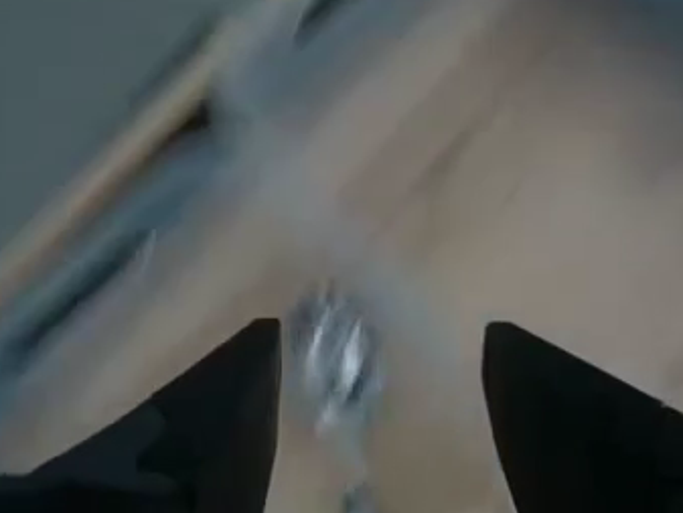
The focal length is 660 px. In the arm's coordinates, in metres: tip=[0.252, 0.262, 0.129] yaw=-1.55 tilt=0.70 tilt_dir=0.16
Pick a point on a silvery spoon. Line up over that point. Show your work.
Silvery spoon: at (335, 359)
Going straight down, the gripper lands at: (408, 420)
Offset right in the image ≈ -0.026 m
Offset up in the image ≈ 0.021 m
Image right, in the arm's axes = (cos(yaw), sin(yaw)) = (cos(-1.55), sin(-1.55)) = (0.021, -1.000)
Image up, in the arm's axes = (-sin(yaw), cos(yaw)) = (1.000, 0.021)
Move = offset right · image right + offset up · image up = -0.026 · (0.021, -1.000) + 0.021 · (1.000, 0.021) = (0.020, 0.026) m
Target = tip + move = (0.252, 0.262) + (0.020, 0.026) = (0.272, 0.288) m
Length of the move = √(0.020² + 0.026²) = 0.033 m
Lined up before moving (within 0.02 m)? 0.033 ≥ 0.02, so no
